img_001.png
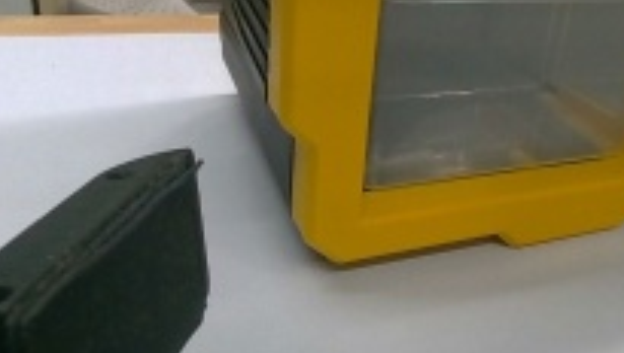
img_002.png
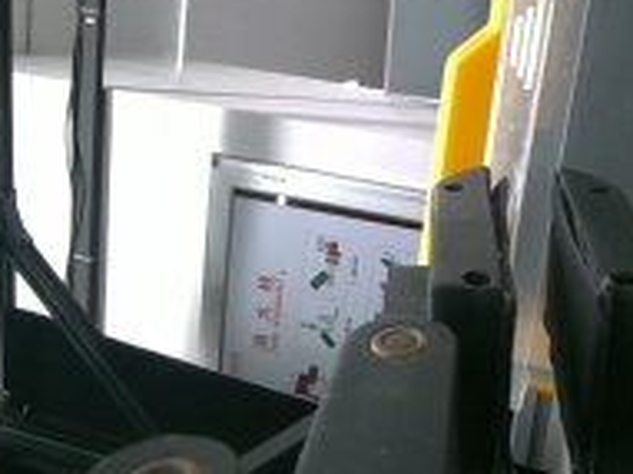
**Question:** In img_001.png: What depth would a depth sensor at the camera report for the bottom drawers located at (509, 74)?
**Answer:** ~21.4 centimetres.

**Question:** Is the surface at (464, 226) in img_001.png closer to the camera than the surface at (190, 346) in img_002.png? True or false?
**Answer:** True.

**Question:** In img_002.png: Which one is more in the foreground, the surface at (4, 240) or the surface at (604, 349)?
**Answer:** The surface at (604, 349).

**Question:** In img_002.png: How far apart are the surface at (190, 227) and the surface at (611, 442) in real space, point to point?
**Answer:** ~158.1 centimetres.

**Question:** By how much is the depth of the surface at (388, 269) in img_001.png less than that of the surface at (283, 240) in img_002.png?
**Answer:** 129.0 centimetres.

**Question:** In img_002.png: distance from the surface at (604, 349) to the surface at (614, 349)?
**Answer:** ~0.1 centimetres.

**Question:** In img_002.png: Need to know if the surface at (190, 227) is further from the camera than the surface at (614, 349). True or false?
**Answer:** True.

